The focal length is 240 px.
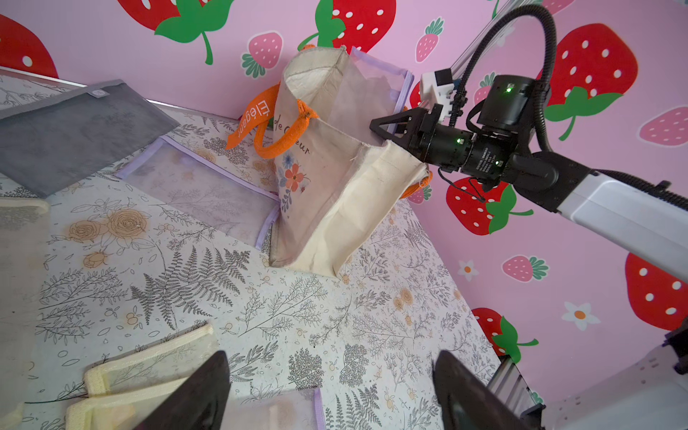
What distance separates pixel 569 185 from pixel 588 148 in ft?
1.349

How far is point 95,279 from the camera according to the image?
11.12 inches

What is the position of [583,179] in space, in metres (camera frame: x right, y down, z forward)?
(0.280, -0.046, 0.271)

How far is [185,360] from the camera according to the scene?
288 millimetres

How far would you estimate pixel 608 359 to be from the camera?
1.725ft

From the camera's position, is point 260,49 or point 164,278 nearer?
point 164,278

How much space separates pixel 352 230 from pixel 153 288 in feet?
0.943

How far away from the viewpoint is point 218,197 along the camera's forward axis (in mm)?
425

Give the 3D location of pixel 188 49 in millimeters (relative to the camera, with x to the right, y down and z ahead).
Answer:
(-252, -277, 411)

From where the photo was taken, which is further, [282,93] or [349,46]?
[349,46]

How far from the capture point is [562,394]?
0.582 metres

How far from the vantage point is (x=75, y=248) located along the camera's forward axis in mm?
287

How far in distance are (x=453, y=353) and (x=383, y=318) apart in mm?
206

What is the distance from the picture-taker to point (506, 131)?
1.025ft

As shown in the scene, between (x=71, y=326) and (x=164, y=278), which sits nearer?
(x=71, y=326)

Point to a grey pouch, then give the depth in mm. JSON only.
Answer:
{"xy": [74, 130], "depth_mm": 354}

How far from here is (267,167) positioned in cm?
52.7

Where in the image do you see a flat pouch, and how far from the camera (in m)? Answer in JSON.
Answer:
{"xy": [208, 194], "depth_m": 0.418}

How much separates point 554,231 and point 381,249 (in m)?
0.419
